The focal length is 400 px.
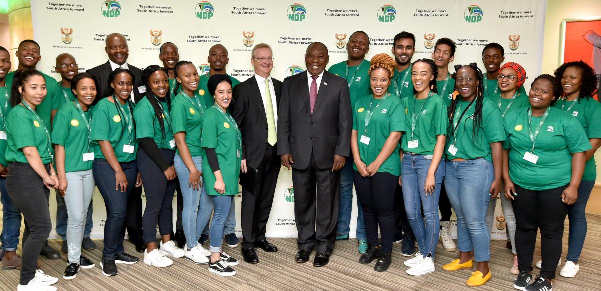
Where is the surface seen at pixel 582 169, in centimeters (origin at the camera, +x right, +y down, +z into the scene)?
(195, 16, 279)

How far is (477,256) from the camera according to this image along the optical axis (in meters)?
3.15

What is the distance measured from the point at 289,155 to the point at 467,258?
1.73 metres

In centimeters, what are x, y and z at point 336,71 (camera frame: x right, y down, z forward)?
(35, -73, 400)

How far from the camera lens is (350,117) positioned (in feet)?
11.1

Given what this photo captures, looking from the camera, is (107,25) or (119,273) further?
(107,25)

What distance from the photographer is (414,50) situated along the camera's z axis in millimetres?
4270

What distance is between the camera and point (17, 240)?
3.42m

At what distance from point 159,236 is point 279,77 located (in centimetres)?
211

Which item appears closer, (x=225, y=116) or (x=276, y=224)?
(x=225, y=116)

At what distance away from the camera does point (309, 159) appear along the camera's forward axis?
3.38 meters

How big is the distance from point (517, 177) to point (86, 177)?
323cm

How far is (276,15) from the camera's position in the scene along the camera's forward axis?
4273 mm

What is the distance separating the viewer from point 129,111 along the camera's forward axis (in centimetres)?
325

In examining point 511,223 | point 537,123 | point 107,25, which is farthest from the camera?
point 107,25

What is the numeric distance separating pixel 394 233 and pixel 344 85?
5.24 feet

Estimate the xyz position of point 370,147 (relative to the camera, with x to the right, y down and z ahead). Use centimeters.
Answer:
(56, 1, 327)

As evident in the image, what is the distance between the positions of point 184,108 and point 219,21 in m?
1.43

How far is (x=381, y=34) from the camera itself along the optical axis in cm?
430

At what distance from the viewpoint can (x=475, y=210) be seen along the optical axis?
3023mm

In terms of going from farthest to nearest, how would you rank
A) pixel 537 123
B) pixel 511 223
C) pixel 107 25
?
pixel 107 25 → pixel 511 223 → pixel 537 123

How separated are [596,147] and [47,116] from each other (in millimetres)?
4524

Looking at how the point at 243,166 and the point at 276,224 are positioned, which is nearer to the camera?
the point at 243,166
